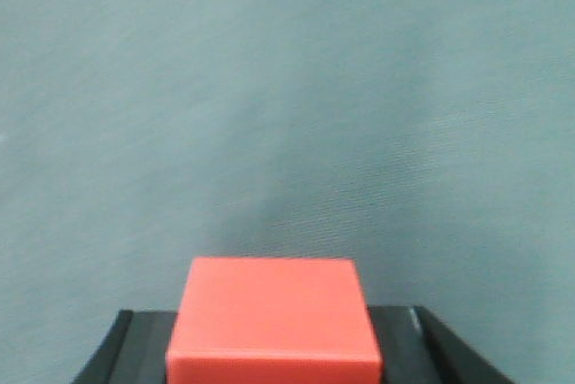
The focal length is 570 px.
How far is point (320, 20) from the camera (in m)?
0.267
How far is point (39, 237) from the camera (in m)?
0.247
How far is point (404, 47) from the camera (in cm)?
26.2
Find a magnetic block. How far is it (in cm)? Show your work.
Position in the image: (273, 358)
Opposite edges: (168, 372), (380, 372)
Span in the image = 380 − 168 = 212 px
Real span ≈ 3.3 cm
Distance = focal length × real span ÷ span in the image = 570 × 3.3 ÷ 212 = 8.9 cm
